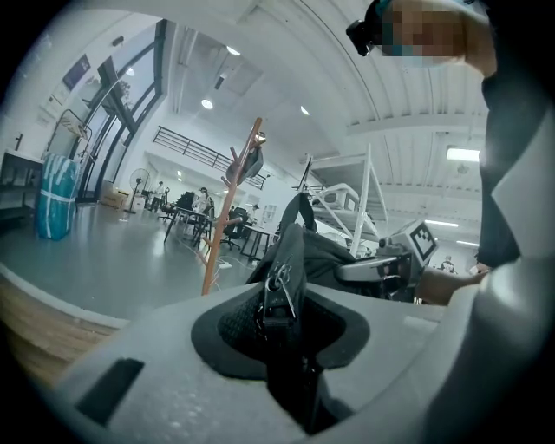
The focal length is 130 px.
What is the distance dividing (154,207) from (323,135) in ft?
25.118

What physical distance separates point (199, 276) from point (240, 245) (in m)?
2.203

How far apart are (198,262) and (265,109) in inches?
221.28

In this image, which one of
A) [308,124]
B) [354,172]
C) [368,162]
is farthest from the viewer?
[308,124]

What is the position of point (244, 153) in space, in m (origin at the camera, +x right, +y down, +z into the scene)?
(-0.160, -0.318, 0.588)

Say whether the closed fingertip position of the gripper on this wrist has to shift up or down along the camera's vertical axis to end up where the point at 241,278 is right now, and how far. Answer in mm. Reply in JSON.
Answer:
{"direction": "down", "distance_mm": 860}

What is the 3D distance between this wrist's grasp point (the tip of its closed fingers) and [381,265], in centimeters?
18.2

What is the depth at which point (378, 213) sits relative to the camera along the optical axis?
1.770 metres

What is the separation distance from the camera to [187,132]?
15.065ft

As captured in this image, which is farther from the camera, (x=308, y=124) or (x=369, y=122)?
(x=308, y=124)

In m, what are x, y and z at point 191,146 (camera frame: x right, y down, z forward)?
(-3.888, -3.282, 4.873)

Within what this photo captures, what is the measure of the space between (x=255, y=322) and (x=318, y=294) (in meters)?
0.054

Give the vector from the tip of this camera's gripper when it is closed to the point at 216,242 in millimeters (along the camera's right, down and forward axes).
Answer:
(-283, 51, 448)

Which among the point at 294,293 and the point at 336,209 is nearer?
the point at 294,293

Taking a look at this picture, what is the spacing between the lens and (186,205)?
7.991ft

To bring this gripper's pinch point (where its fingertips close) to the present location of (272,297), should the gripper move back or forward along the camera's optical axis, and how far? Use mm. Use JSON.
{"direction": "back", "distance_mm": 23}

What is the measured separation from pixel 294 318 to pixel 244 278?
2.074 m

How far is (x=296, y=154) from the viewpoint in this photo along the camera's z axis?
6611 millimetres

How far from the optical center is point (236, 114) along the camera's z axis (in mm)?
4642

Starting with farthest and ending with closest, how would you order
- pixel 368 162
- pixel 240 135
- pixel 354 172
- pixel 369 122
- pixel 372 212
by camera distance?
1. pixel 240 135
2. pixel 372 212
3. pixel 369 122
4. pixel 354 172
5. pixel 368 162

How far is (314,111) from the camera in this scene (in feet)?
4.545

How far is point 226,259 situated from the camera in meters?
2.456

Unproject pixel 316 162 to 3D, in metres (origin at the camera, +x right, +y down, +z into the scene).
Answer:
(0.393, -0.564, 1.212)

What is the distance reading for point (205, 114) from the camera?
182.00 inches

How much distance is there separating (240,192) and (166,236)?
182.80 inches

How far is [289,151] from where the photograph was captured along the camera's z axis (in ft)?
21.318

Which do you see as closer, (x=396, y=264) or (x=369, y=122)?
(x=396, y=264)
